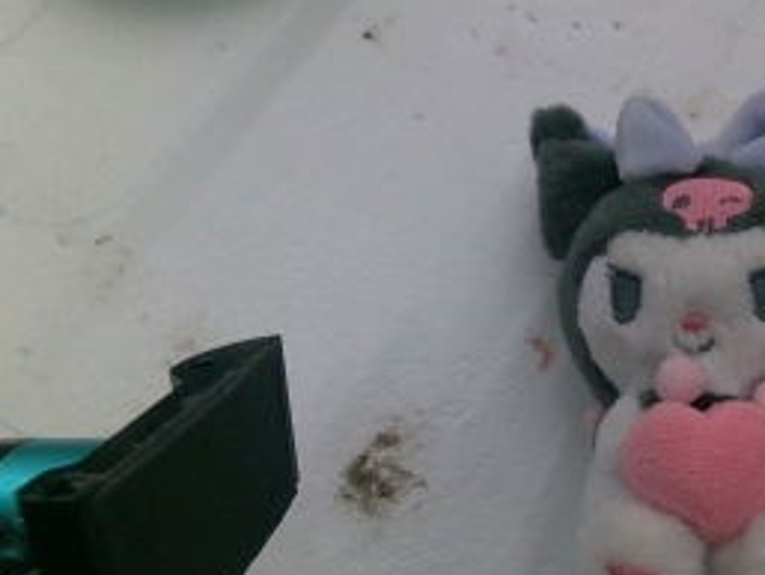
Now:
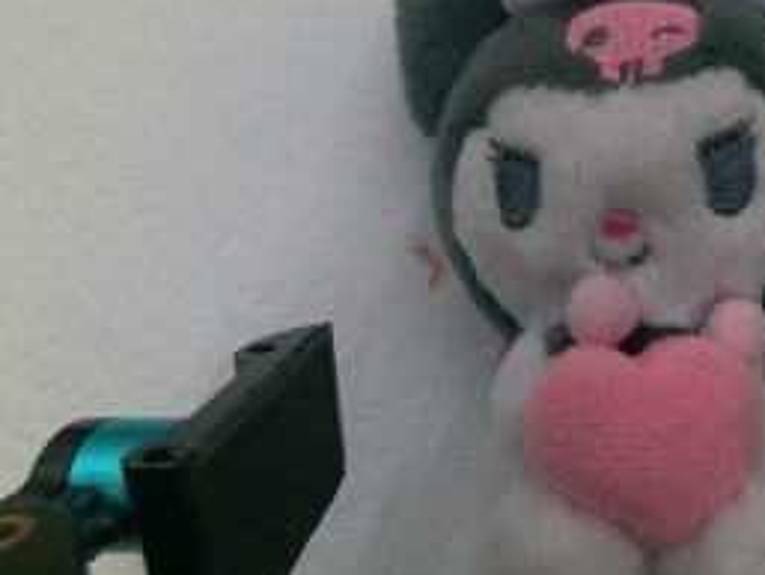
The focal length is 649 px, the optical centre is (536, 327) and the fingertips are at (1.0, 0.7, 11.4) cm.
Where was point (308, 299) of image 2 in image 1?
[447, 371]
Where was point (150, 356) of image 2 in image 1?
[324, 405]
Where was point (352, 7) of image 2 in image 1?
[496, 162]
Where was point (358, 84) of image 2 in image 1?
[496, 217]
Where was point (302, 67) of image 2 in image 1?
[456, 203]
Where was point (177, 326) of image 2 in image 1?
[347, 384]
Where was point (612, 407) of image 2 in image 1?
[687, 438]
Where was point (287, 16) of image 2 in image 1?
[448, 167]
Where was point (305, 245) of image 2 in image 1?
[448, 331]
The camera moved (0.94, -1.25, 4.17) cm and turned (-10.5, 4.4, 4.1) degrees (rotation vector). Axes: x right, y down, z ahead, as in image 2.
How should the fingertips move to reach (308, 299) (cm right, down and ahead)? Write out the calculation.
Same point in image 1: (447, 371)
Lens distortion: small
Corrected for the turn = (447, 371) rotated by (10.5, -4.4, -4.1) degrees = (394, 260)
Disparity in x = 394 - 308 = 86 px
Pixels from centre = 394 - 536 = -142 px
Depth = (focal length * move right - pixels from centre * move ahead) / disparity = (649 * 0.94 - (-142) * 4.17) / 86 = (610.06 - (-592.14)) / 86 = 1202.2 / 86 = 14.0 cm
Right of the camera = (x - centre x) * depth / focal length = (308 - 536) * 14.0 / 649 = -4.9 cm
Down from the camera = (y - centre y) * depth / focal length = (299 - 327) * 14.0 / 649 = -0.6 cm
From the fingertips = (right, down, depth) - fingertips = (-4.9, -0.6, 14.0) - (1.0, 0.7, 11.4) = (-5.9, -1.3, 2.6) cm
Would the fingertips close on that exact spot? no
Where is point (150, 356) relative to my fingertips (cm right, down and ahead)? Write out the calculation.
Same point in image 1: (324, 405)
Lens distortion: small
Corrected for the turn = (324, 405) rotated by (10.5, -4.4, -4.1) degrees = (271, 303)
Disparity in x = 271 - 150 = 121 px
Pixels from centre = 271 - 536 = -265 px
Depth = (focal length * move right - pixels from centre * move ahead) / disparity = (649 * 0.94 - (-265) * 4.17) / 121 = (610.06 - (-1105.05)) / 121 = 1715.11 / 121 = 14.2 cm
Right of the camera = (x - centre x) * depth / focal length = (150 - 536) * 14.2 / 649 = -8.4 cm
Down from the camera = (y - centre y) * depth / focal length = (356 - 327) * 14.2 / 649 = 0.6 cm
From the fingertips = (right, down, depth) - fingertips = (-8.4, 0.6, 14.2) - (1.0, 0.7, 11.4) = (-9.4, -0.1, 2.8) cm
Would the fingertips close on that exact spot? no
